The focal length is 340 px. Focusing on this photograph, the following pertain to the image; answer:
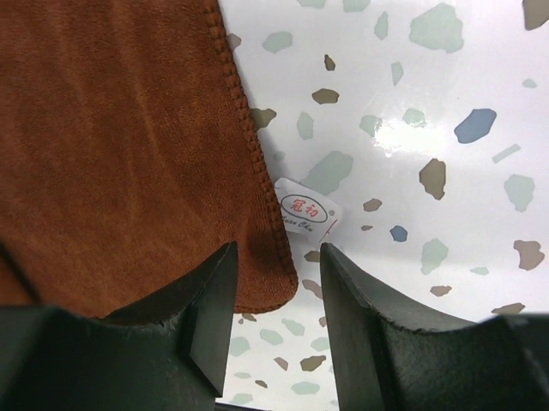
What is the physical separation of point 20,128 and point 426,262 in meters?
0.204

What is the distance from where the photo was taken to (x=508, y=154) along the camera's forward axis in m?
0.137

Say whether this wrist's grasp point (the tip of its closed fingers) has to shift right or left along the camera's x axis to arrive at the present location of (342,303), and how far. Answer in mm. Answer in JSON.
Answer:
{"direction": "right", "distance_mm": 19}

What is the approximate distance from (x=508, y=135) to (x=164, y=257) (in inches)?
6.75

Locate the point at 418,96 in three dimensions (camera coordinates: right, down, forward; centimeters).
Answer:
(5.3, -4.4, 13.0)

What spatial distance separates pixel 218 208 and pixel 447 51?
116mm

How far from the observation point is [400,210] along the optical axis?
0.508 ft

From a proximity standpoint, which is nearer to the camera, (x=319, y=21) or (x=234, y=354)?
(x=319, y=21)

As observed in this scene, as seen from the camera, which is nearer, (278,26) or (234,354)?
(278,26)

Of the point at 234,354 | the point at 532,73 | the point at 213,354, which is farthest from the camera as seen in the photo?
the point at 234,354

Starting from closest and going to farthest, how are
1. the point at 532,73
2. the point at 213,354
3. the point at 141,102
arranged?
the point at 213,354, the point at 532,73, the point at 141,102

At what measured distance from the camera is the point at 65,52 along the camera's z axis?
0.135 metres

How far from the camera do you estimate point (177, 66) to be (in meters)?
0.133

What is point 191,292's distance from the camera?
8.9 centimetres

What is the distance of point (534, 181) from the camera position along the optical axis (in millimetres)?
141

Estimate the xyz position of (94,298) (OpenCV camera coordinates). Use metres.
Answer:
(-0.115, 0.054, 0.207)

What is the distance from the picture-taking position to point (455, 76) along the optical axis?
125mm

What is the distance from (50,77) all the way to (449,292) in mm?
213

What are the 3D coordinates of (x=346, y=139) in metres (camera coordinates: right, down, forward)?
(0.028, -0.030, 0.142)

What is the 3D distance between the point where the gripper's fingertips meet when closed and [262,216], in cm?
1.9

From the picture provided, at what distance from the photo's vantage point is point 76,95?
0.144 m

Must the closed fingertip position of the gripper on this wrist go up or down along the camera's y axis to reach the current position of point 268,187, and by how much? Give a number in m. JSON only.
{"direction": "up", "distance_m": 0.028}

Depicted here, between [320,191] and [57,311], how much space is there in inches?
5.02

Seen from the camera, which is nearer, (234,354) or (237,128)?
(237,128)

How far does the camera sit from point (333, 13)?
0.120 m

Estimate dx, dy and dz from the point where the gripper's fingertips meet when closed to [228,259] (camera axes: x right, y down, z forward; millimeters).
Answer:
(-18, 0, -23)

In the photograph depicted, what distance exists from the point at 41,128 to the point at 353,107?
140 mm
